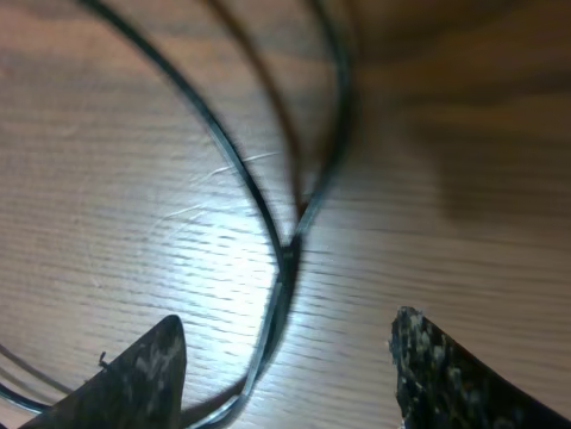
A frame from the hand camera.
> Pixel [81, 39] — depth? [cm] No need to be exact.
12 centimetres
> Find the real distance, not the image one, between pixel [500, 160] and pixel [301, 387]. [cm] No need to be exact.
11 centimetres
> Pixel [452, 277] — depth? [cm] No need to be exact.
13 centimetres
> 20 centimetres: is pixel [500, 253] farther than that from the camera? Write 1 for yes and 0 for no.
0
